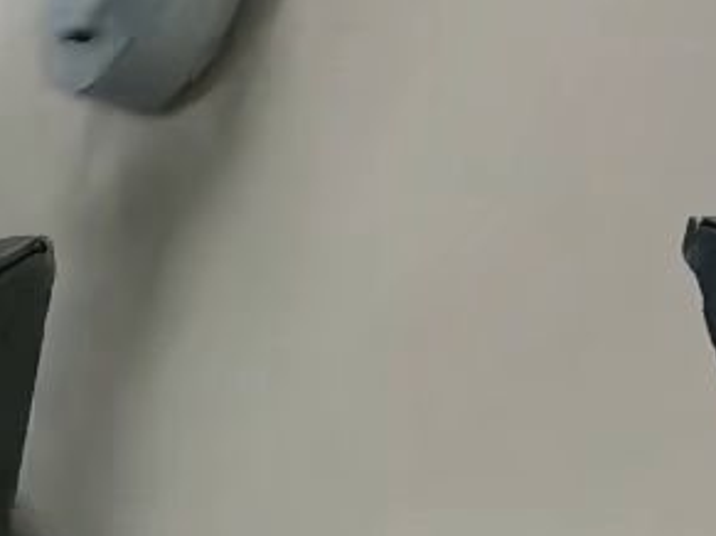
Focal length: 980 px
estimated depth of pixel (163, 298)	11.0 inches
pixel (151, 89) depth	11.7 inches
farther item, pixel (195, 119) vs pixel (8, 315)	Pixel (195, 119)
